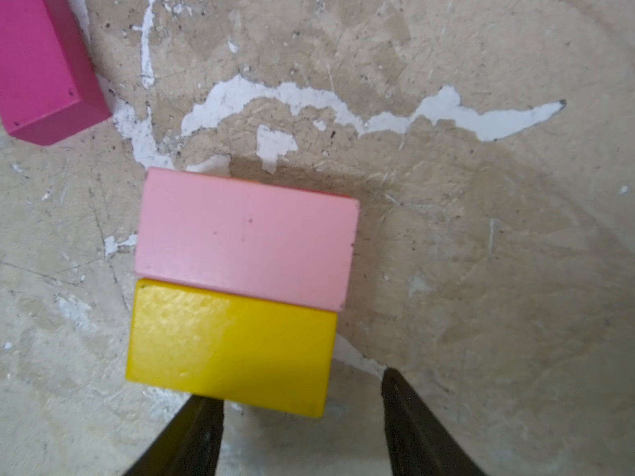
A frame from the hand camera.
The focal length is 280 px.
**Question:** Suppose I rotate this shot 90° counterclockwise to make it portrait. Will the pink brick at (21,25) sit higher or lower in the frame than the yellow brick at (222,346)?
A: lower
B: higher
**Answer:** A

**Question:** Suppose the yellow brick at (222,346) and the pink brick at (21,25) trade spots. Would the yellow brick at (222,346) then be the one farther left in the image?
A: no
B: yes
**Answer:** B

